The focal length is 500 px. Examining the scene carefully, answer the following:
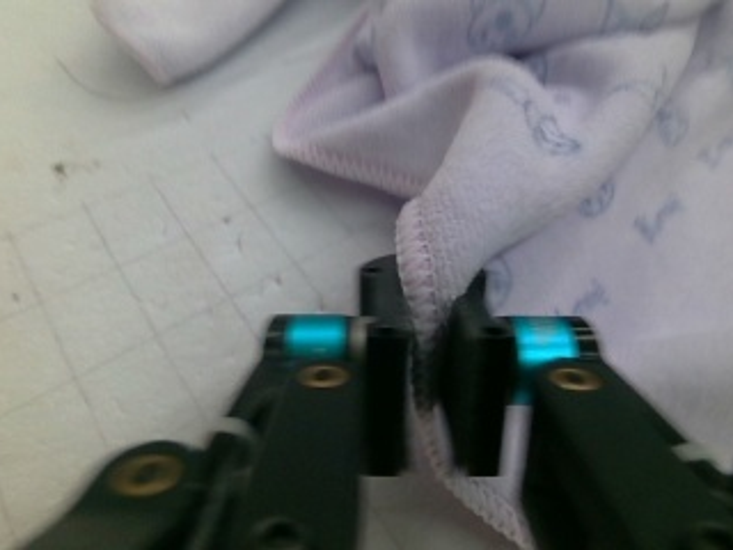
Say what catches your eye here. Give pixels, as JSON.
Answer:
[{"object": "cloth", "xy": [626, 147]}]

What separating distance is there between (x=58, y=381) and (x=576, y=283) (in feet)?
0.41

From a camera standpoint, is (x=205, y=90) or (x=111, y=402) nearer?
(x=111, y=402)

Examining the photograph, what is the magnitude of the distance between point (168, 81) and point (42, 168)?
0.166 feet

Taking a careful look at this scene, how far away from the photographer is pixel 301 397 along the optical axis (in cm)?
6.5

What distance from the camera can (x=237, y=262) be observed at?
0.448 ft

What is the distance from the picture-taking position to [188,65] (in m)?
0.17

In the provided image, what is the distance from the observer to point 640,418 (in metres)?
0.06

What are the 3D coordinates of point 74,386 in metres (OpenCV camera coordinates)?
(-0.066, 0.025, 0.112)

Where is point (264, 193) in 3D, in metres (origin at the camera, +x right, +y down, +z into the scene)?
(-0.031, -0.025, 0.151)

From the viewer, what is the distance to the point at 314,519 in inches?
1.87

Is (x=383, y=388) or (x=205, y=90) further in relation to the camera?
(x=205, y=90)

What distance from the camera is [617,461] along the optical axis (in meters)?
0.06

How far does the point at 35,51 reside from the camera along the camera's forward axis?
17.4 centimetres

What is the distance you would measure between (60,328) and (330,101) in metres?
0.10

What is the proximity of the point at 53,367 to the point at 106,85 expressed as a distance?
0.339ft

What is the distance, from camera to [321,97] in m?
0.16

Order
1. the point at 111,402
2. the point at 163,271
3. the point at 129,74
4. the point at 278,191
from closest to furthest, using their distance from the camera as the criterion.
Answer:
the point at 111,402
the point at 163,271
the point at 278,191
the point at 129,74
